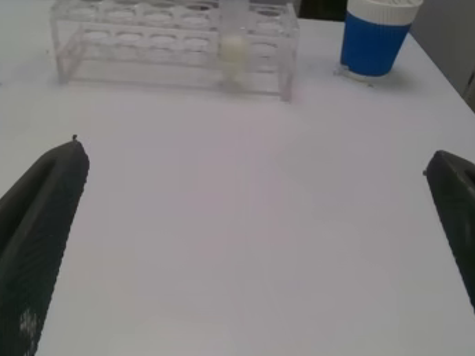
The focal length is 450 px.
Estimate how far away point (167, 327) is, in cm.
24.9
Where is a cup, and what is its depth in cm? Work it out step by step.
Pixel: (380, 18)
Edge pixels: (345, 27), (405, 35)
Apparent span = sqrt((405 - 345)^2 + (35 - 27)^2) = 61 px
Actual span ≈ 6.3 cm
Distance from the camera = focal length * actual span / apparent span = 450 * 6.3 / 61 = 46.5 cm
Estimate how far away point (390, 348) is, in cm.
24.9
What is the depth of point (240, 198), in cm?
33.7
